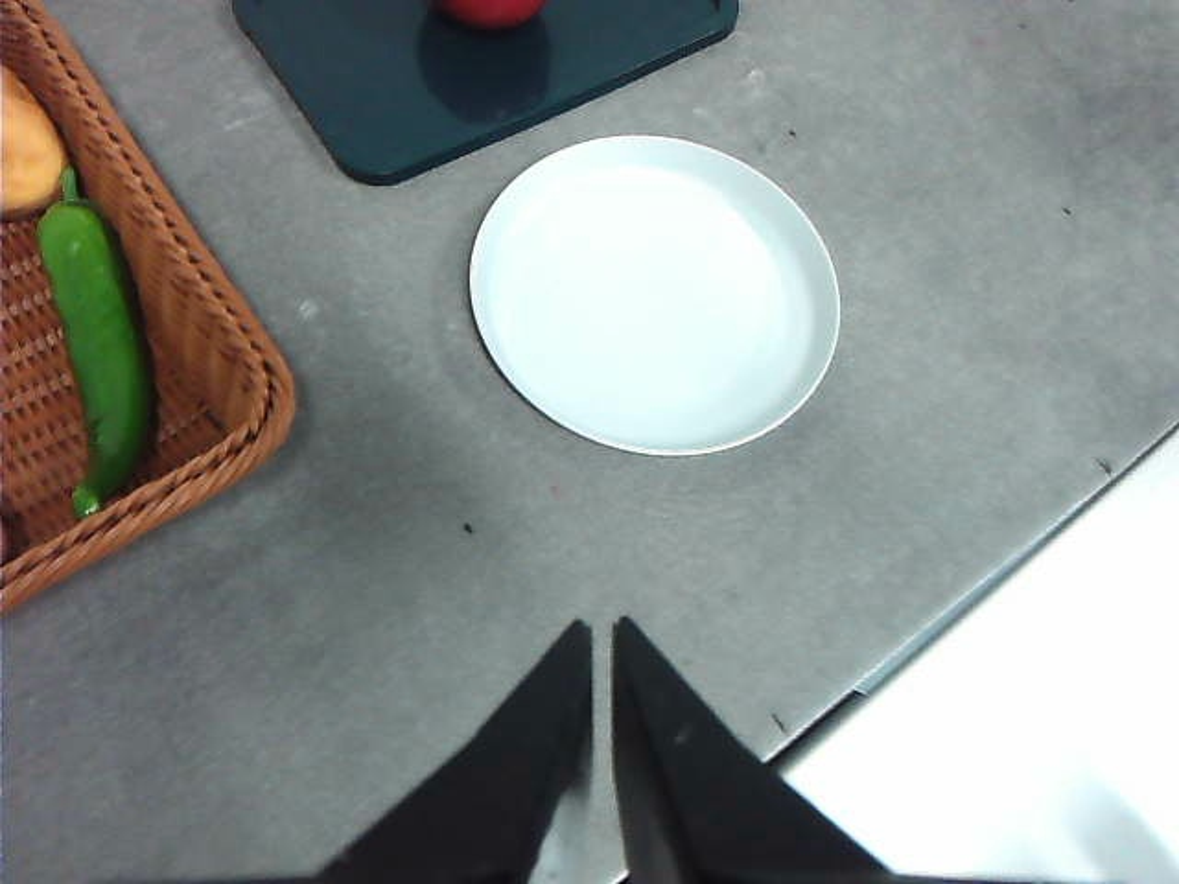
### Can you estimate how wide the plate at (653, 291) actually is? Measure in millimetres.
187

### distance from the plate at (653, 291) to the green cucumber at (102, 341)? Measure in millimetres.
251

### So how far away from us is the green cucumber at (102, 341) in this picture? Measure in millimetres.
351

